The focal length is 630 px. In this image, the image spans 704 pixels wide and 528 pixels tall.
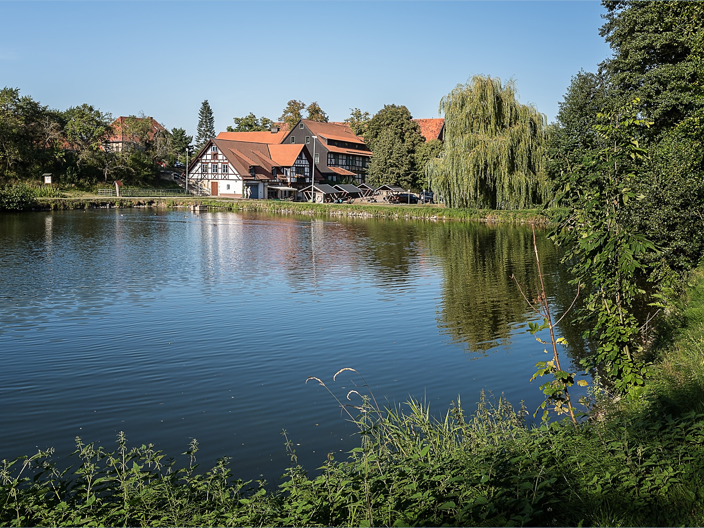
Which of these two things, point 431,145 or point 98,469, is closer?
point 98,469

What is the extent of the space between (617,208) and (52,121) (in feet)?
222

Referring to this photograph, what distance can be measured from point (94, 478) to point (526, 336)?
949 cm

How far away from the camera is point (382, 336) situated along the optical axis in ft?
43.0

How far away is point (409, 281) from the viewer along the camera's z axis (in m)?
20.4

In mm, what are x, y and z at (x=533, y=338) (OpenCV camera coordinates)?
(3720, 1532, 12946)

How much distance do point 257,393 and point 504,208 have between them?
121 feet

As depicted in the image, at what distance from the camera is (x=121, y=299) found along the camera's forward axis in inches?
645

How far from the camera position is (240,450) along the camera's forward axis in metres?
7.39

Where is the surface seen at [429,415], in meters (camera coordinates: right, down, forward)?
(0.94, 1.85, 7.68)

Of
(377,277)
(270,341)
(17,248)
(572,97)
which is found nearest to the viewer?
(270,341)

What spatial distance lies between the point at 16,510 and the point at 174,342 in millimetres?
7390

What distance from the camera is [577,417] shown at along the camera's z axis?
6.99 m

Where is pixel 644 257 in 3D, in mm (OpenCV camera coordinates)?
(6875, -144, 14886)

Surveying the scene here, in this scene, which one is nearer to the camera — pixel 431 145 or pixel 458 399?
pixel 458 399

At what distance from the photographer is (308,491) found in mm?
5119

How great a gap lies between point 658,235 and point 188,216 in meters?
42.9

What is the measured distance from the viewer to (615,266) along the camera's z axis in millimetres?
8488

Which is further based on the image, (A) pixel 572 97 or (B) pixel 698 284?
(A) pixel 572 97

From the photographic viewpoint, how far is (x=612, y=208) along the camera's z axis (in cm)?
775

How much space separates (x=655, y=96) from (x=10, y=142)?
5960 cm

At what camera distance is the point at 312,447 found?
7472mm

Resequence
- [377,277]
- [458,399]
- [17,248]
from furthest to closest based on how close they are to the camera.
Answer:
[17,248], [377,277], [458,399]
